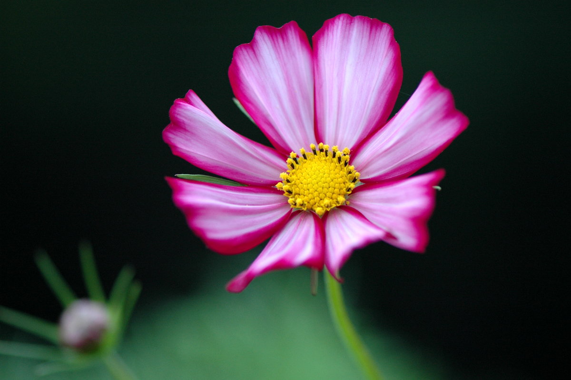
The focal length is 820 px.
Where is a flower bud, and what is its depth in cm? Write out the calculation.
Location: (83, 325)
Opposite edges: (69, 346), (99, 302)
Size in pixels = √((99 − 69)² + (346 − 302)²) = 53 px
Real size ≈ 1.3 cm
Distance from the camera = focal length × real size ÷ size in pixels = 820 × 1.3 ÷ 53 = 20.1 cm
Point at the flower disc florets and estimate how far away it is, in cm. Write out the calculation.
Location: (319, 179)
Opposite edges: (278, 188), (354, 166)
Size in pixels = √((354 − 278)² + (188 − 166)²) = 79 px
Real size ≈ 1.7 cm
Distance from the camera = focal length × real size ÷ size in pixels = 820 × 1.7 ÷ 79 = 17.6 cm
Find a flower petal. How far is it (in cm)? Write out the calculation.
Location: (354, 78)
Opposite edges: (342, 148), (362, 16)
Size in pixels = √((362 − 342)² + (148 − 16)²) = 134 px
Real size ≈ 2.7 cm
Distance from the camera = focal length × real size ÷ size in pixels = 820 × 2.7 ÷ 134 = 16.5 cm
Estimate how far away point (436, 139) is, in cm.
15.7
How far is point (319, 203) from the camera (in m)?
0.173
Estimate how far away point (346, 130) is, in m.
0.178
